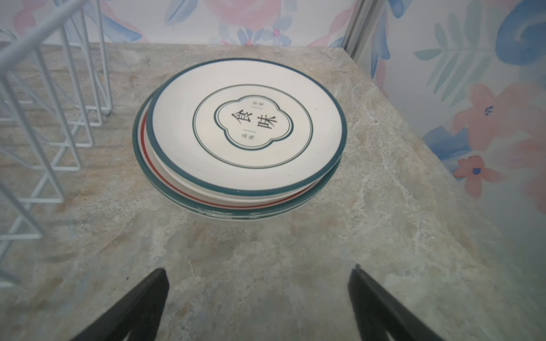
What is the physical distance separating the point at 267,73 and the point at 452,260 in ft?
0.82

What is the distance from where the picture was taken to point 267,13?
36.0 cm

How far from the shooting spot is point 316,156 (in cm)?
16.3

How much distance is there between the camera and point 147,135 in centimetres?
16.3

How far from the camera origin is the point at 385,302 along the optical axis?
0.07 m

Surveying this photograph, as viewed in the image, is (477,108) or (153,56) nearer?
(477,108)

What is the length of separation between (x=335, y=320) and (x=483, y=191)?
25.7 centimetres

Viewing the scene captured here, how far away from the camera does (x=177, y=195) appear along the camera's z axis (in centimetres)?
13.5

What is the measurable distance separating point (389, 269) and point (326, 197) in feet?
0.23

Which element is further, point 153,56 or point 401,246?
point 153,56

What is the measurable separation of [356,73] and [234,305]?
1.194 ft

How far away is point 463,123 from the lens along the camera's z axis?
247 mm

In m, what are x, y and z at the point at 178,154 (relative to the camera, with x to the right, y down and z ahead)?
(-0.062, -0.012, 0.149)

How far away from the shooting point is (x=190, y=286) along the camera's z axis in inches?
5.23

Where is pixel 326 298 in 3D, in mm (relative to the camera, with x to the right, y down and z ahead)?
(48, 85, 135)

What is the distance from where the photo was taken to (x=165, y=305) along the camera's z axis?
0.412 ft

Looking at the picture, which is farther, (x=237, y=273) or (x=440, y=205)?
(x=440, y=205)

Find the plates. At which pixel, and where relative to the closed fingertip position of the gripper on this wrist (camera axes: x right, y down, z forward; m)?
(245, 127), offset (-0.012, -0.090, 0.092)
